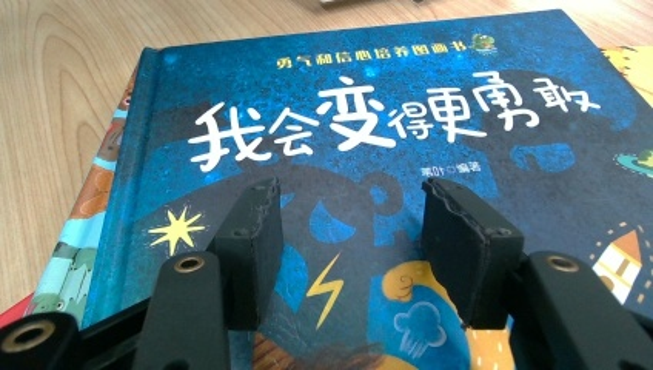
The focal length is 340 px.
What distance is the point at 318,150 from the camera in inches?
5.03

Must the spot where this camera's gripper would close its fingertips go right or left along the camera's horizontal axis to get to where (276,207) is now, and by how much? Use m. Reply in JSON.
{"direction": "left", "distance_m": 0.022}

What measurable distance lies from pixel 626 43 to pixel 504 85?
0.431ft

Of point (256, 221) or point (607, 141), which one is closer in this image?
point (256, 221)

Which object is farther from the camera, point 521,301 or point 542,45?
point 542,45

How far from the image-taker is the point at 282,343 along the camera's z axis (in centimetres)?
9.3

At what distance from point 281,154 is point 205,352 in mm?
87

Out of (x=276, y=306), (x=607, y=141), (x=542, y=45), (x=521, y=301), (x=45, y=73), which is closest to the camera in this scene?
(x=521, y=301)

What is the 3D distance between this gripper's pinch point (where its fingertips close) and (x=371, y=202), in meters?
0.008

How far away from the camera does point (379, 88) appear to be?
0.475 ft

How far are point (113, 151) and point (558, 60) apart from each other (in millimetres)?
202

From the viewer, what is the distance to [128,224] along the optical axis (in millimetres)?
113

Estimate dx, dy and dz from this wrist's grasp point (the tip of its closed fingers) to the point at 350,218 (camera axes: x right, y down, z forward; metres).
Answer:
(-0.001, 0.005, 0.000)

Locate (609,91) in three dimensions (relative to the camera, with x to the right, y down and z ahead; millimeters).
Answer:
(122, -40, 143)

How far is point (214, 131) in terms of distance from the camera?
0.437 ft

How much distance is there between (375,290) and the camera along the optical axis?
0.100 meters

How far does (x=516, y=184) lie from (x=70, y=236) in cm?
16.2

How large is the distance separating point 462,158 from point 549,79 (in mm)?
64

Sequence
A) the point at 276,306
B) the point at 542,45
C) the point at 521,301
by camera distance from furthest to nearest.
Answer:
the point at 542,45 → the point at 276,306 → the point at 521,301

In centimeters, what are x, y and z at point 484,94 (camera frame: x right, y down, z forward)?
(6.8, -3.8, 14.3)

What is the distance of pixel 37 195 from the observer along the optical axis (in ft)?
0.501

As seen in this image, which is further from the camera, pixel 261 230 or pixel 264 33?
pixel 264 33

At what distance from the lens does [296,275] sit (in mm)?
103

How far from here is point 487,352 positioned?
0.091m

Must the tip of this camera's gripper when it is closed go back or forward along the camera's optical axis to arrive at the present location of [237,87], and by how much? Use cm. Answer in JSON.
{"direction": "forward", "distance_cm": 3.4}

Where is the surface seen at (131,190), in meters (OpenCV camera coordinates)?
(-0.070, 0.002, 0.120)
